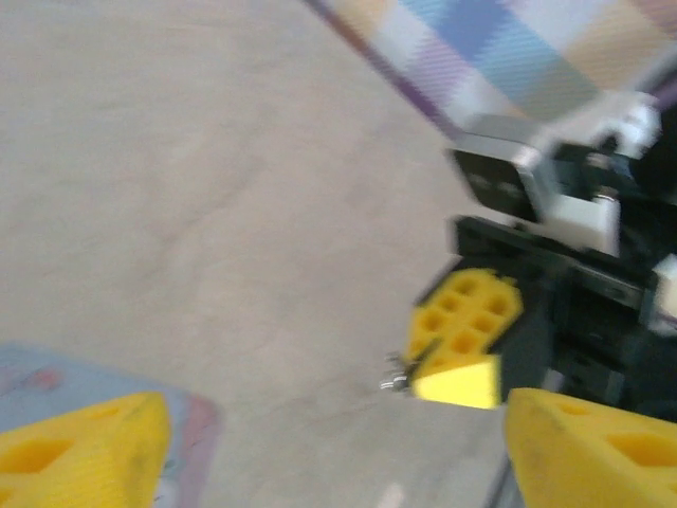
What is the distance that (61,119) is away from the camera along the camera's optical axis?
386 mm

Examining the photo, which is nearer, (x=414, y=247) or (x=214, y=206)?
(x=214, y=206)

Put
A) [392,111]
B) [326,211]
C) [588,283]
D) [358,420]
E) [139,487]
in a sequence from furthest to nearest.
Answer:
[392,111]
[326,211]
[358,420]
[588,283]
[139,487]

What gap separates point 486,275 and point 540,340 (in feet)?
0.123

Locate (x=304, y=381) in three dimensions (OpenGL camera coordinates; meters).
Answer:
(-0.024, -0.107, -0.352)

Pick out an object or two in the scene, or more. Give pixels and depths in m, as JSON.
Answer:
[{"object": "worktop", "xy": [211, 212], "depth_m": 0.401}]

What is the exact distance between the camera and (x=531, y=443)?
8.3cm

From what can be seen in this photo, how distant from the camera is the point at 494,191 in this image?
0.631 ft

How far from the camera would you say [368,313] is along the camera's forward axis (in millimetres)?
417

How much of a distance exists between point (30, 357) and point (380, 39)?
0.705 metres

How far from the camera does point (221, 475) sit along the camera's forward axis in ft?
0.956

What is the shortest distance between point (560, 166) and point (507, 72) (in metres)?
0.550

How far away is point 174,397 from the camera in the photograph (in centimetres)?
23.6

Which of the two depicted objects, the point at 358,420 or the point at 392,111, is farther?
the point at 392,111

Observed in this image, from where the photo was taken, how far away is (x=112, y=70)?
443 mm

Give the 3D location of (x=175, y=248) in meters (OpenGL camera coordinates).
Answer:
(-0.139, 0.006, -0.366)

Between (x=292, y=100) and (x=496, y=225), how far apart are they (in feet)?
1.294

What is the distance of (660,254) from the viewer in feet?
0.726
